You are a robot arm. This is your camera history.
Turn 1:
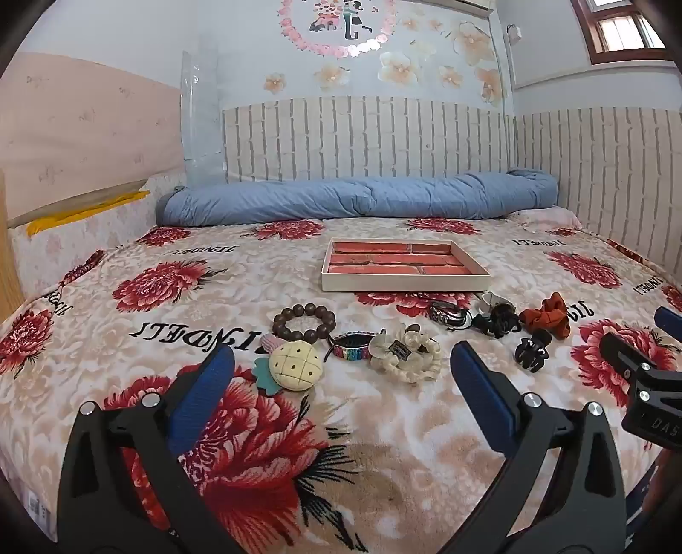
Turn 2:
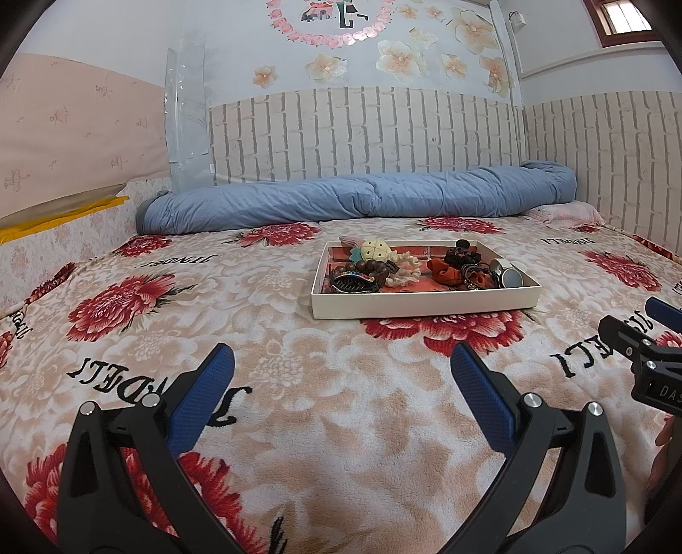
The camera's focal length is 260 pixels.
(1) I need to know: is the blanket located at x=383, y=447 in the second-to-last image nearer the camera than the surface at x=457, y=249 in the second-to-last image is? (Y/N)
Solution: Y
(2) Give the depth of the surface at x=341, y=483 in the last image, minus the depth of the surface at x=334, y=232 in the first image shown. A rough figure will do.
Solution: -0.74 metres
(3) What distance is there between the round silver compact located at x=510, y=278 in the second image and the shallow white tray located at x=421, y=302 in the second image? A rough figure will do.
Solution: 0.17 metres
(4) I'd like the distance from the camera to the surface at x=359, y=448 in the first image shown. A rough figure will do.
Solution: 0.19 metres
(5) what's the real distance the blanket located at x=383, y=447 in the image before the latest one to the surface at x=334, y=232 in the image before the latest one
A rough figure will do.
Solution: 0.74 metres
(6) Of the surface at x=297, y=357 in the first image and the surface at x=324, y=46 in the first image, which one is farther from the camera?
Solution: The surface at x=324, y=46 in the first image
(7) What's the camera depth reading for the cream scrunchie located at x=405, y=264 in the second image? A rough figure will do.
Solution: 0.42 metres
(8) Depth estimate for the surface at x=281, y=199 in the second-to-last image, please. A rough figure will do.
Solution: 1.05 metres
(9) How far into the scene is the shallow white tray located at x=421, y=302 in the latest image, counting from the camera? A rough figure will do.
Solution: 0.31 metres
